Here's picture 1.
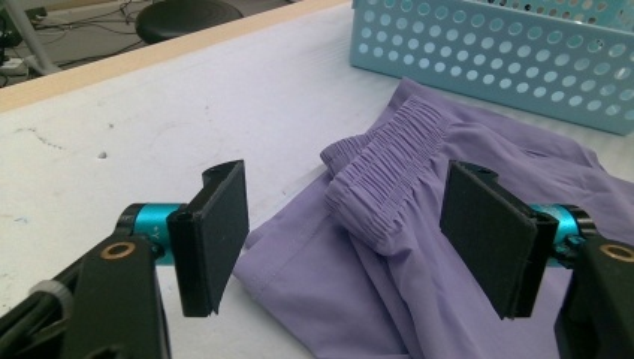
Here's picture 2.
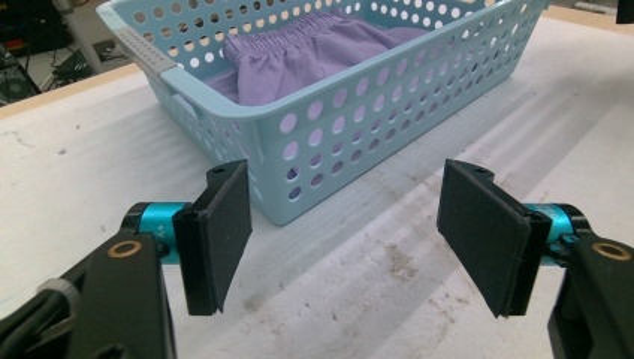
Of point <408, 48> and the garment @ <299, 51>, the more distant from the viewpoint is the garment @ <299, 51>.
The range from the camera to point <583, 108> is 0.264 m.
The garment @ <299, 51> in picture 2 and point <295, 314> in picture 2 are 0.226 m apart.
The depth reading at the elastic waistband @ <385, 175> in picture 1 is 0.190 m.
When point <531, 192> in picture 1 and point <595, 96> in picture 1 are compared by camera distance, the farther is point <595, 96> in picture 1.
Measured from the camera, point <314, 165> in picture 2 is 0.174 m away.
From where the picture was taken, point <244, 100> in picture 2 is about 0.243 m away.
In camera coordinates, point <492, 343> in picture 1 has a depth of 0.158 m.
